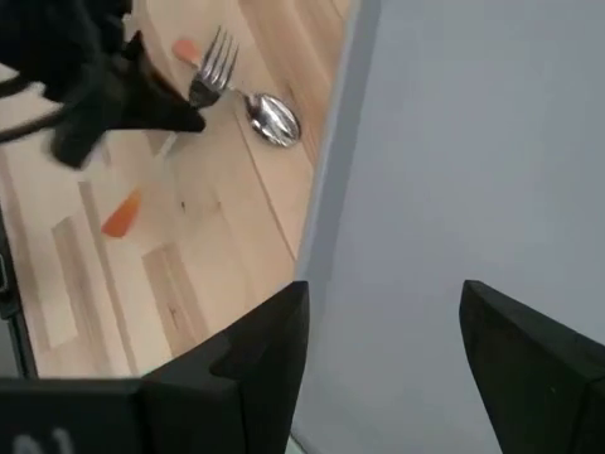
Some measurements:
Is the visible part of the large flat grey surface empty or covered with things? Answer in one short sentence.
The visible part of the grey surface is empty.
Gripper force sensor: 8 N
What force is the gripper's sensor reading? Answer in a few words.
8 N
Distance from camera: which is greater, the surface at x=119, y=372 or the surface at x=88, y=418?
Of the surface at x=119, y=372 and the surface at x=88, y=418, the camera is farther from the surface at x=119, y=372.
i need the depth for the surface at x=95, y=199
Round it.
Relative to the camera, the surface at x=95, y=199 sits at a depth of 16 inches.
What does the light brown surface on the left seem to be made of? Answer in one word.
Wood
In this picture, how far from the camera is the surface at x=57, y=256? Round it.
The surface at x=57, y=256 sits 17 inches from the camera.
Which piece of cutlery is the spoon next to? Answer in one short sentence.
The spoon is next to the fork.
Of the tray at x=545, y=150 and the silver fork at x=213, y=63, which is a longer way from the camera?
Between the tray at x=545, y=150 and the silver fork at x=213, y=63, the more distant from the lens is the silver fork.
